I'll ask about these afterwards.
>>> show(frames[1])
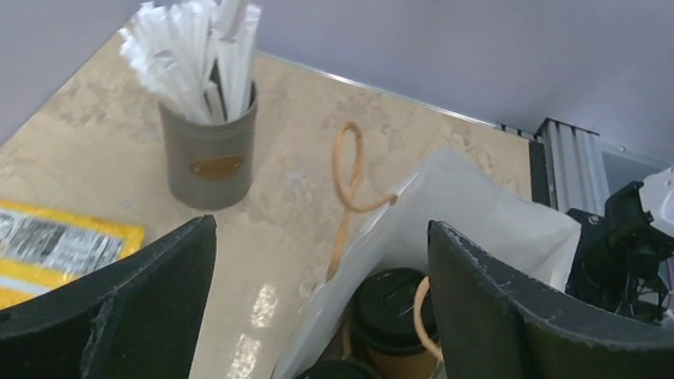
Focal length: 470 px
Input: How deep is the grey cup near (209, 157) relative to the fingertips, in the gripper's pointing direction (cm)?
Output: approx. 25.1 centimeters
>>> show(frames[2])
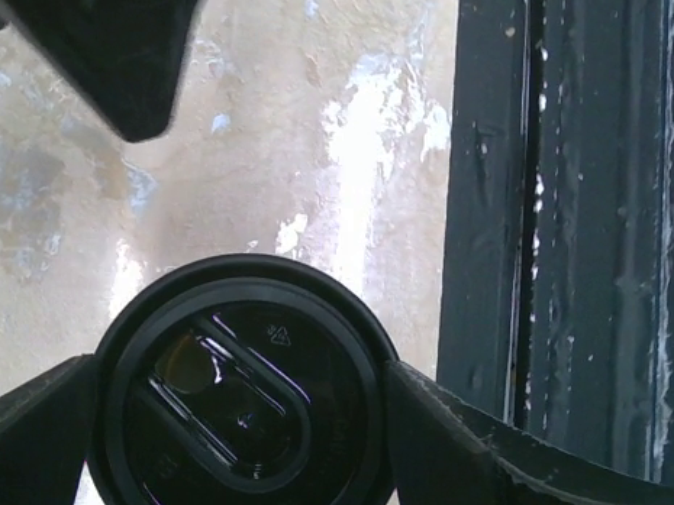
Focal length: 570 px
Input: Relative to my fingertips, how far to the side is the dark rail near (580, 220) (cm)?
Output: right: 15.5 centimeters
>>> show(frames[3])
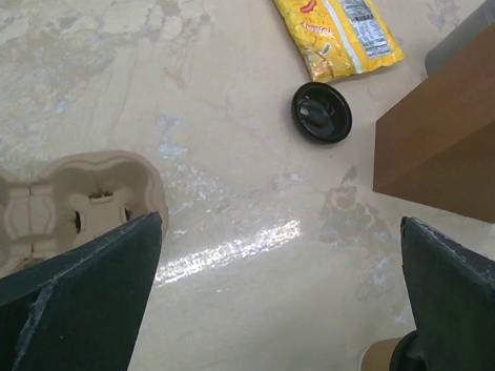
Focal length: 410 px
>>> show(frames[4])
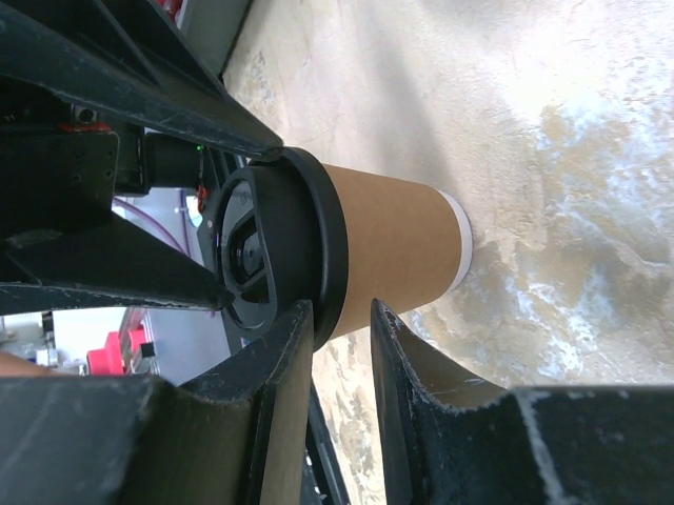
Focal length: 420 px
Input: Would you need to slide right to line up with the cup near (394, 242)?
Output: yes
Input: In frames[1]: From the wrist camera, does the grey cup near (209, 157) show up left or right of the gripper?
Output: left
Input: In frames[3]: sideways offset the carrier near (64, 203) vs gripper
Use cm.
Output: left: 20.6 centimeters
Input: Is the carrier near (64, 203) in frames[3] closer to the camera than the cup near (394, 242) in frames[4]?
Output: no
